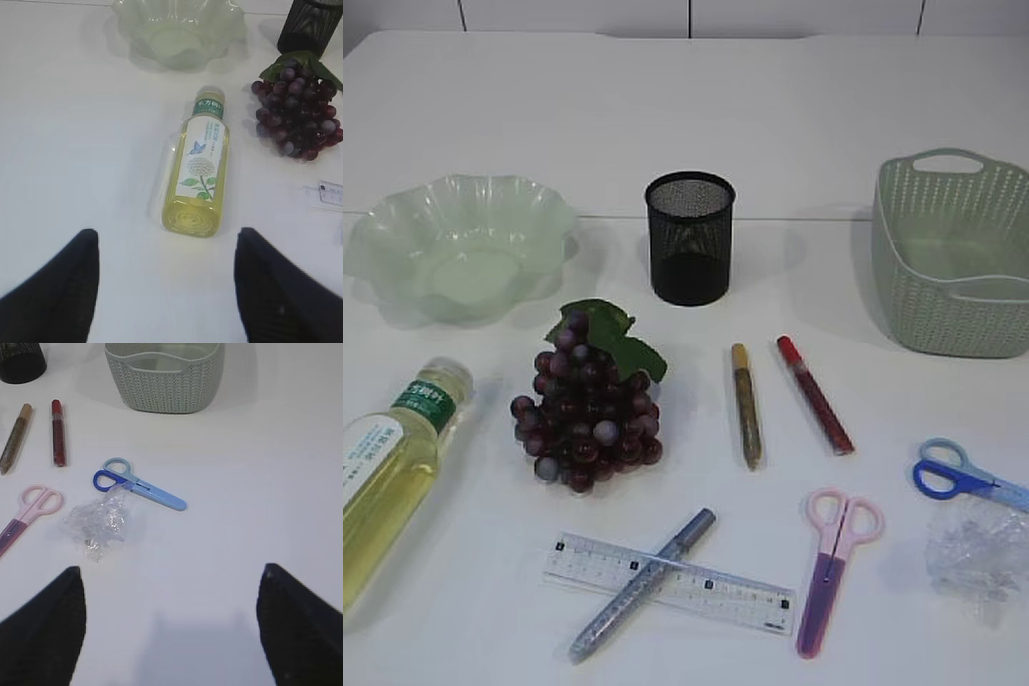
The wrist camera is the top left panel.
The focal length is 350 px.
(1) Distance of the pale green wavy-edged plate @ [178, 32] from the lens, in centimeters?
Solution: 61
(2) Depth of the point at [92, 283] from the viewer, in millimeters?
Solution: 110
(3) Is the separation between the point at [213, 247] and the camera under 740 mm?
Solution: yes
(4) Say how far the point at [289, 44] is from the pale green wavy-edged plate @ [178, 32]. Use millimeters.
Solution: 189
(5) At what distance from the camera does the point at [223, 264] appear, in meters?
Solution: 0.37
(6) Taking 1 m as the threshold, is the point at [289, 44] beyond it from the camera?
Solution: no
